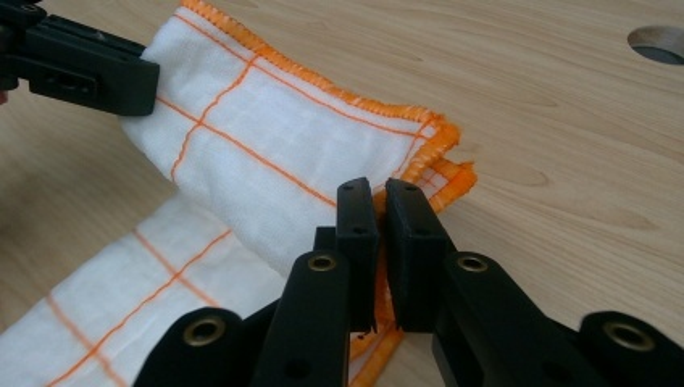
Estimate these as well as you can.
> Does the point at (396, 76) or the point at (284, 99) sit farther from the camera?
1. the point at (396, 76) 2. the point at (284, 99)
1. the point at (396, 76)
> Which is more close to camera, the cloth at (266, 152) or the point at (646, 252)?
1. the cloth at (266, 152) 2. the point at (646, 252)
1. the cloth at (266, 152)
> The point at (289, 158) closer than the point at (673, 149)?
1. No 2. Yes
2. Yes
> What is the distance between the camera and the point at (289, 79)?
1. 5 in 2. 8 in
1. 5 in
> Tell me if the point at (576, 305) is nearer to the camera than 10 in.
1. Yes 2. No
1. Yes
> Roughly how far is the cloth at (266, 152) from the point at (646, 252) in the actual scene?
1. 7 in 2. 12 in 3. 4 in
1. 7 in
